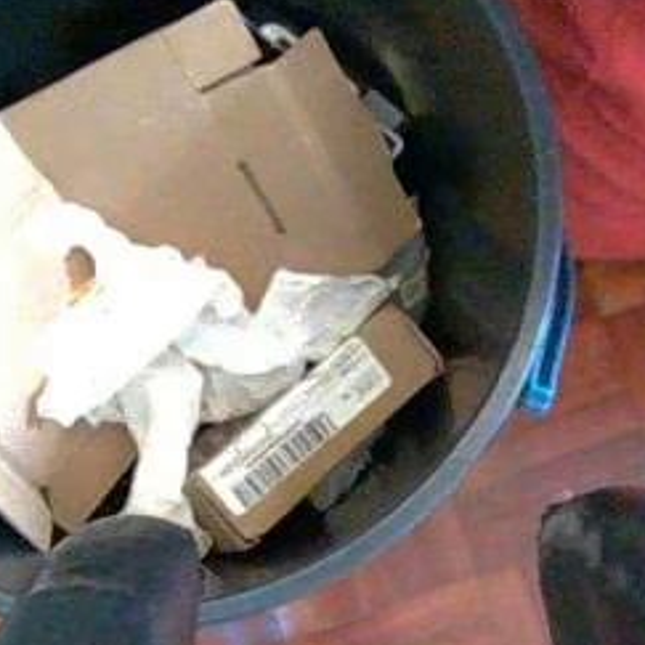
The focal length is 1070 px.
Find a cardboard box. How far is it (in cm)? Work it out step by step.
Position in the image: (301, 439)
Edges: (281, 399), (339, 461)
Size in the image = √((339 − 281)² + (461 − 399)²) = 85 px
Physical size ≈ 3.7 cm
Depth = focal length × physical size ÷ size in the image = 1070 × 3.7 ÷ 85 = 46.6 cm
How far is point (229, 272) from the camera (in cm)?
49.8
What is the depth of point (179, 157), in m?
0.49
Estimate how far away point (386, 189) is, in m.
0.50
